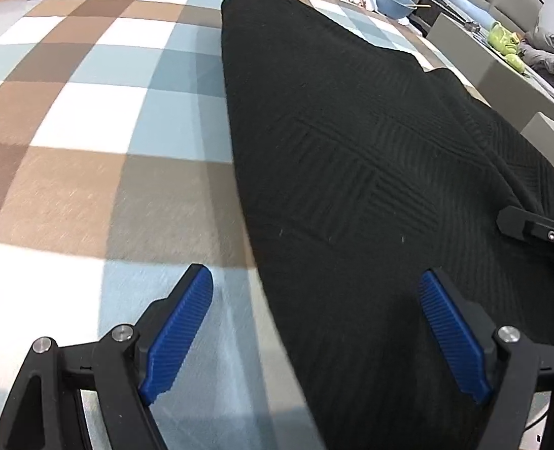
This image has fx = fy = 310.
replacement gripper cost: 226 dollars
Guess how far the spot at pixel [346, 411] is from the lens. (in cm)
about 11.0 centimeters
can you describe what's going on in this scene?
a piece of black fabric is lying across a surface with a brown, white and blue-grey checked pattern. two dark gripper fingers with blue pads reach in from the bottom, and there's some clutter in the top right corner.
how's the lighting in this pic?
bright, with some glare
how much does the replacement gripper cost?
226 dollars
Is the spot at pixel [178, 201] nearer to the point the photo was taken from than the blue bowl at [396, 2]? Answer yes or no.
yes
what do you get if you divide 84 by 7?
84 divided by 7 is 12.
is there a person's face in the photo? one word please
no
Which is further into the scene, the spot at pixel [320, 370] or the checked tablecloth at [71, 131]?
the checked tablecloth at [71, 131]
